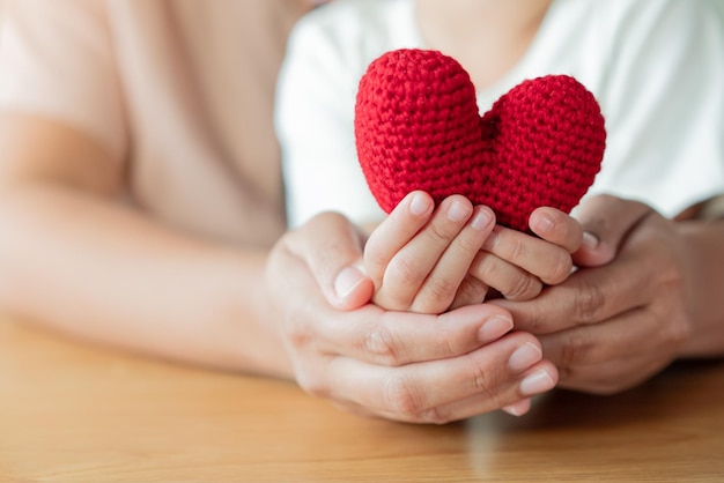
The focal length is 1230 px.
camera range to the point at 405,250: 61.0 cm
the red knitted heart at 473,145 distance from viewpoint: 59.4 cm
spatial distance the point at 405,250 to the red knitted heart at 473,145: 6.2 cm
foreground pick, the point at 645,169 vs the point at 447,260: the point at 447,260
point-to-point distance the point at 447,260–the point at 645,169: 29.0 cm
